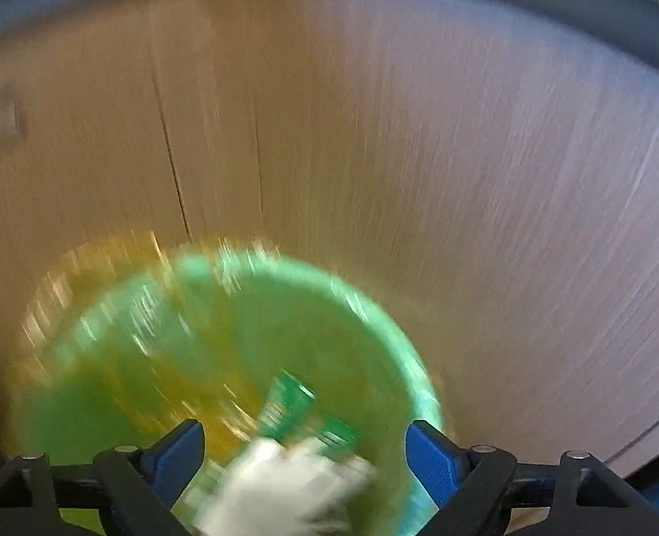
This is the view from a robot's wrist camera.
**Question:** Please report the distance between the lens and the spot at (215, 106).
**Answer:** 0.34 metres

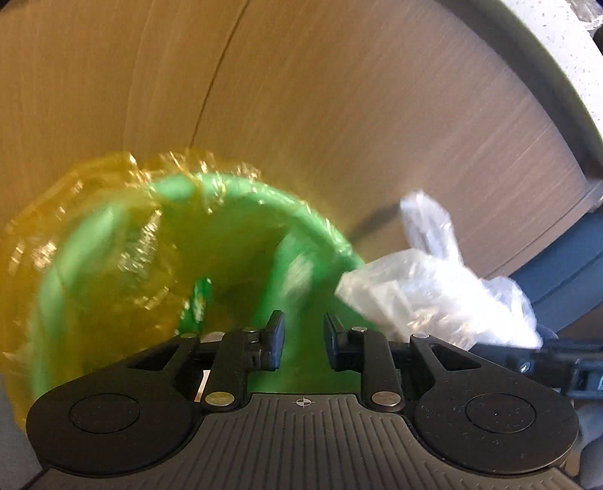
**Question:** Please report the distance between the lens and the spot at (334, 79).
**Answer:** 0.17 metres

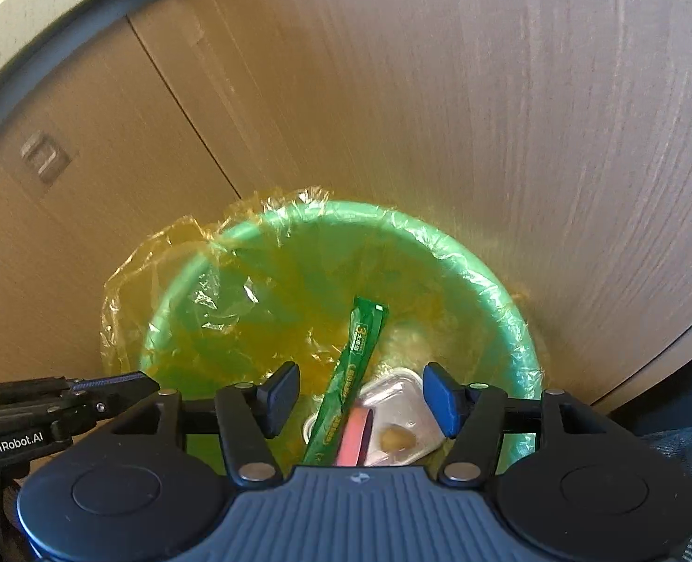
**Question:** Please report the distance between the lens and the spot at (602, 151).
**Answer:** 0.12 metres

